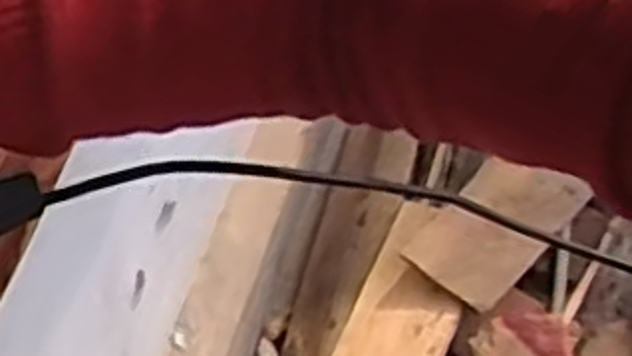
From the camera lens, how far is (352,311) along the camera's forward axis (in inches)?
53.16

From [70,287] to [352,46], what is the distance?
2.062ft

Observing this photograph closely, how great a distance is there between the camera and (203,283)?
1242mm

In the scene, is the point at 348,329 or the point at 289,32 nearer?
the point at 289,32

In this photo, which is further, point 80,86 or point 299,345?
point 299,345

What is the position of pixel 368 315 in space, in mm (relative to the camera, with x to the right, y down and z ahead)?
(63, 163, 1345)

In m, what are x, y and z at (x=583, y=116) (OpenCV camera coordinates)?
(0.071, -0.016, 0.304)

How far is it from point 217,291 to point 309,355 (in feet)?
0.54

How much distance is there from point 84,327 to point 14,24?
0.64 metres

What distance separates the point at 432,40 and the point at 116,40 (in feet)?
0.32

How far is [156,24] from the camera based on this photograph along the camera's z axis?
1.134 feet

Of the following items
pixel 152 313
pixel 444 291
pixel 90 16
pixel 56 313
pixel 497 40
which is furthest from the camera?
pixel 444 291

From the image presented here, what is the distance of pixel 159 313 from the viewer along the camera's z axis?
3.467 ft

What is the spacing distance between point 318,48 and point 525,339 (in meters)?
0.97

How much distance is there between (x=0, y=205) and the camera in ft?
1.29

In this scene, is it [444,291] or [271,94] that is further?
[444,291]

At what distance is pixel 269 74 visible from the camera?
36.5cm

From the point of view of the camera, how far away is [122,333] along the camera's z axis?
1.01 metres

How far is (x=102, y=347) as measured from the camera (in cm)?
99.4

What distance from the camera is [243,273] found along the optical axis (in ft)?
4.15

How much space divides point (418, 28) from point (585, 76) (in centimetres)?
5.1

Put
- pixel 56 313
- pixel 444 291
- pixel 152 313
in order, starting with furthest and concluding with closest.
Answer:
pixel 444 291
pixel 152 313
pixel 56 313

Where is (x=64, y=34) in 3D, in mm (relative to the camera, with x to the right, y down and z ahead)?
(-78, -44, 349)
